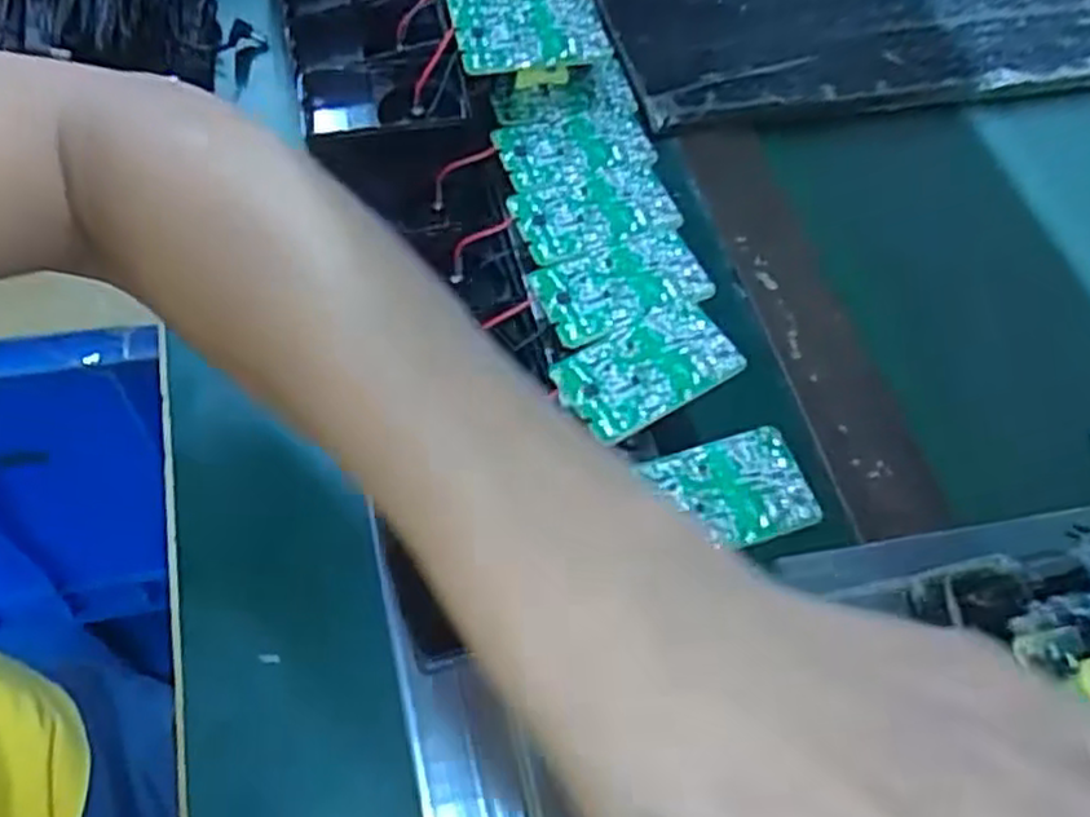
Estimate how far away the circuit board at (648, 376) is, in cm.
32.1
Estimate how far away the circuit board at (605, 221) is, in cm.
35.7
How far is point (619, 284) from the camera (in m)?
0.337
